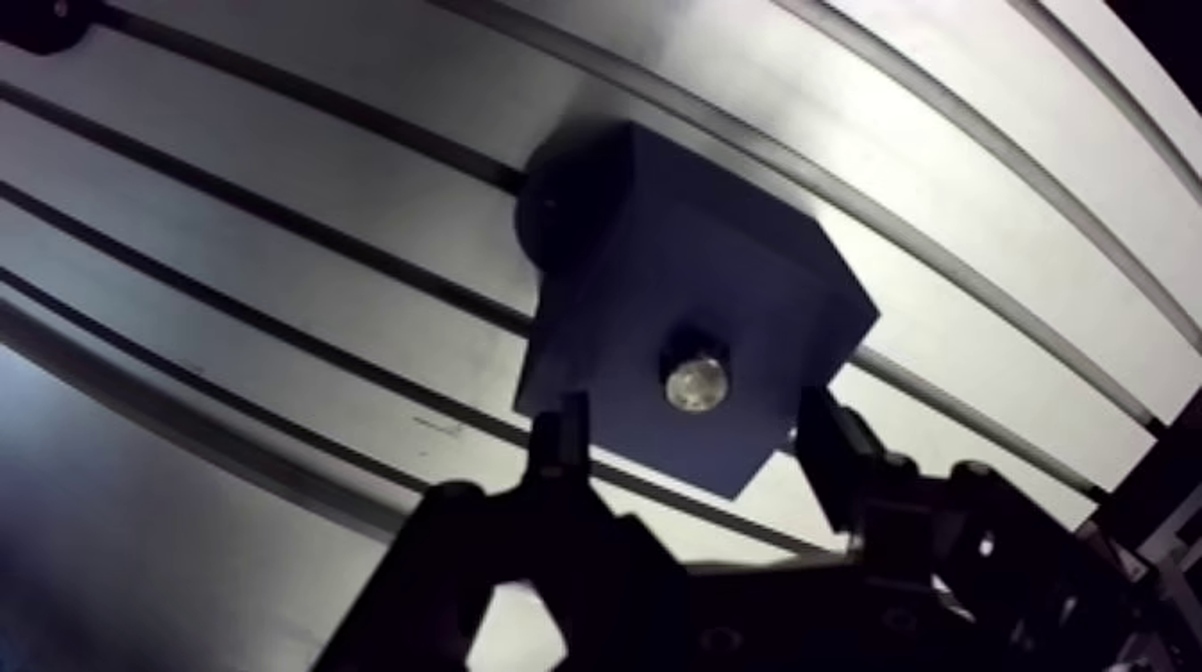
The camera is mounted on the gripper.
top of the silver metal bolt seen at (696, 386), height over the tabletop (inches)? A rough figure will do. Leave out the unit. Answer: 3
